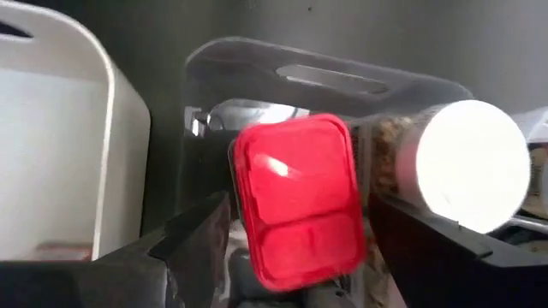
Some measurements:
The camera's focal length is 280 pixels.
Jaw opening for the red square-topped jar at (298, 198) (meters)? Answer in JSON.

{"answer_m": 0.044}

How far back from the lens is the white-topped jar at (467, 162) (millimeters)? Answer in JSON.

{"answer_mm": 94}

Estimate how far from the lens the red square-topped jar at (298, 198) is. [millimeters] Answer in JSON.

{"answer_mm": 103}

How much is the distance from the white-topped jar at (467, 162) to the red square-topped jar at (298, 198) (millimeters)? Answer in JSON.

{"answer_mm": 58}

